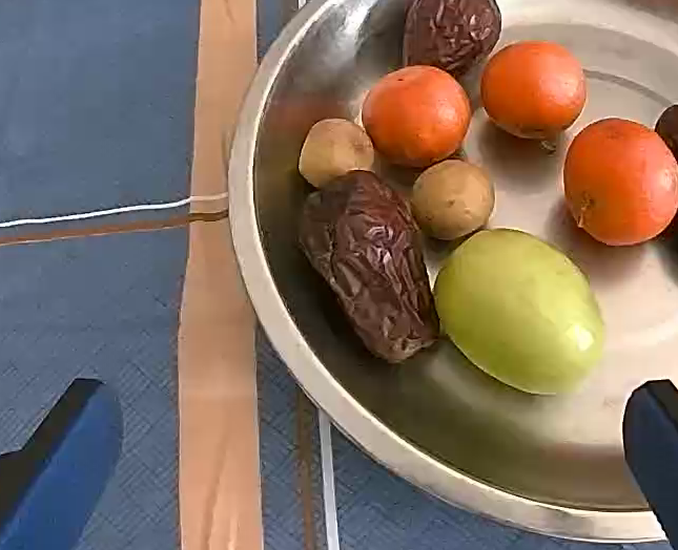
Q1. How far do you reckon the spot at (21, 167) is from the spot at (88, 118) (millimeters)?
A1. Approximately 36 millimeters

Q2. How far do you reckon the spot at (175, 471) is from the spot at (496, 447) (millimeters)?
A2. Approximately 95 millimeters

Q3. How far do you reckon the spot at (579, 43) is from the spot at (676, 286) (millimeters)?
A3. Approximately 108 millimeters

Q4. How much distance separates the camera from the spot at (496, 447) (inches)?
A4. Approximately 6.6 inches

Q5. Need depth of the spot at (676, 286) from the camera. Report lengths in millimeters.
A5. Approximately 190 millimeters

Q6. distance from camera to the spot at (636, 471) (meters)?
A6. Approximately 0.103 meters

